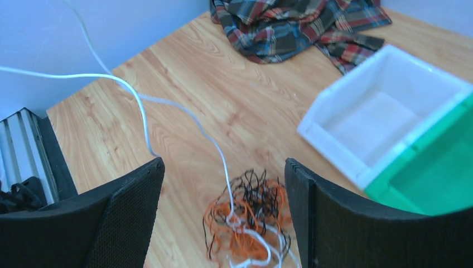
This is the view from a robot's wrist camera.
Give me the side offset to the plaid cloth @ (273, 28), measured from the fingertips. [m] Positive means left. -0.084
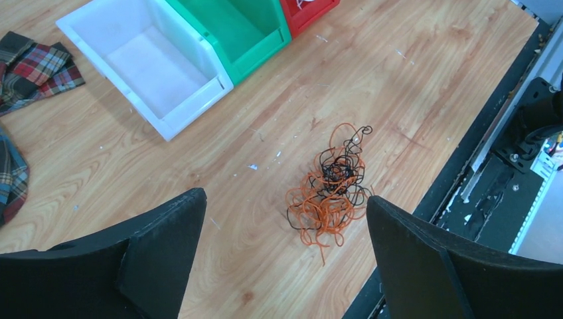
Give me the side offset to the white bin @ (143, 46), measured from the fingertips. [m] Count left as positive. 0.221
